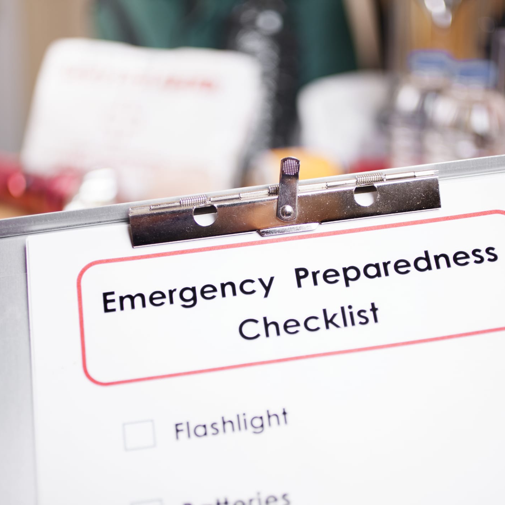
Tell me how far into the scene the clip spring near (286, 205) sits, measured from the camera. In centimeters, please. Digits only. 35.0
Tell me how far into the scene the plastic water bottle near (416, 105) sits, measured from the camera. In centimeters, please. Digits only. 80.3
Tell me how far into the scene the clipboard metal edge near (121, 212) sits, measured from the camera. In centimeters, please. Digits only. 35.0
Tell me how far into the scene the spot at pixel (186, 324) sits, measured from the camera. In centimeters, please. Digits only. 33.9
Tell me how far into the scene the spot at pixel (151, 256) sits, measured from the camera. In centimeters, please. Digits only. 34.6
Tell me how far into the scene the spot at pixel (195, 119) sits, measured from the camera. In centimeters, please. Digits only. 71.8
